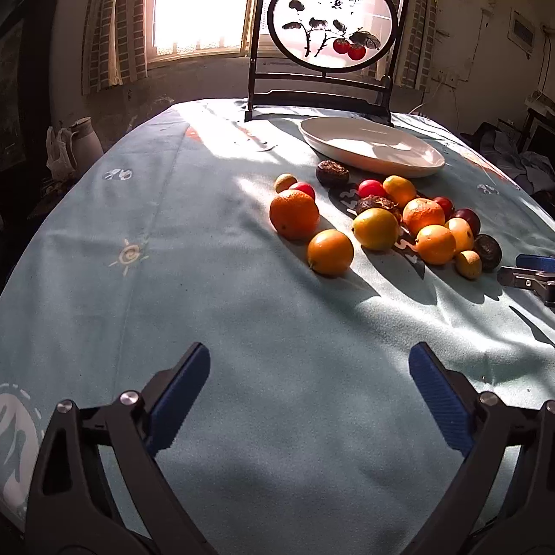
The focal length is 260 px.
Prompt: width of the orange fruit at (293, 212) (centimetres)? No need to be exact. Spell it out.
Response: four centimetres

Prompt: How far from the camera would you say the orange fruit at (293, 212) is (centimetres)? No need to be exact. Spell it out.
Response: twenty-one centimetres

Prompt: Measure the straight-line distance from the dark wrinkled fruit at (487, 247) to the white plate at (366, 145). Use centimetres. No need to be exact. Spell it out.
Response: thirty centimetres

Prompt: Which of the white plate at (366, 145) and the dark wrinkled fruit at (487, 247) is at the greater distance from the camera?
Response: the white plate

